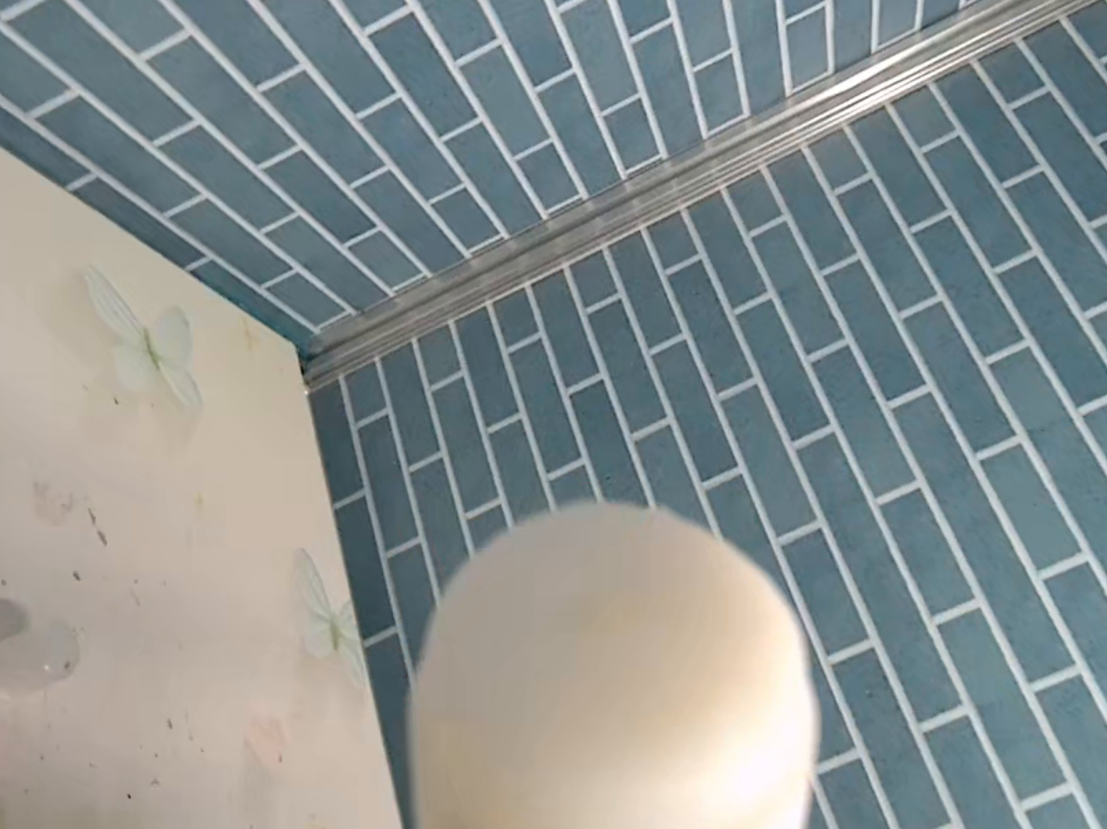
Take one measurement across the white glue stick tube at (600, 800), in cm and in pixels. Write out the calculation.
Real span ≈ 2.2 cm
Opposite edges: (415, 800), (808, 800)
Span in the image = 808 − 415 = 393 px
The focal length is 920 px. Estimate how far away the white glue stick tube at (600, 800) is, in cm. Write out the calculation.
Distance from the camera = focal length × real span / span in the image = 920 × 2.2 / 393 = 5.2 cm
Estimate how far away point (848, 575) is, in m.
0.713
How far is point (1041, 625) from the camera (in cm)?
66.7
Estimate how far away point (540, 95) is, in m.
0.717
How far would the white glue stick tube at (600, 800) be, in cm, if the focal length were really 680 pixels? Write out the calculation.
Distance from the camera = focal length × real span / span in the image = 680 × 2.2 / 393 = 3.8 cm
